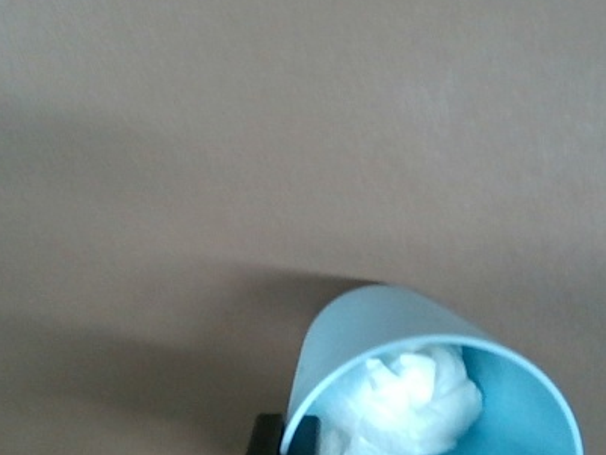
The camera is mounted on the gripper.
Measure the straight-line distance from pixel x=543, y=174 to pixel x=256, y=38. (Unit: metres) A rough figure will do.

0.11 metres

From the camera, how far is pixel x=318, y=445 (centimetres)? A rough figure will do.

15 centimetres

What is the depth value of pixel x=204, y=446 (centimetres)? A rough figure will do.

21 centimetres

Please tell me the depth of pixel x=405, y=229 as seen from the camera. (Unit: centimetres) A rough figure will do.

21 centimetres

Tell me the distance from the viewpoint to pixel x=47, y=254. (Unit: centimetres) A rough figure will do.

20 centimetres

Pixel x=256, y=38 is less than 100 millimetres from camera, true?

no

